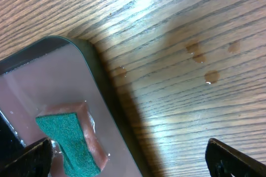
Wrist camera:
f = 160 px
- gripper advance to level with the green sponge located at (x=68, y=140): 6.7 cm
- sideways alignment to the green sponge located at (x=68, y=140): 6.8 cm to the left
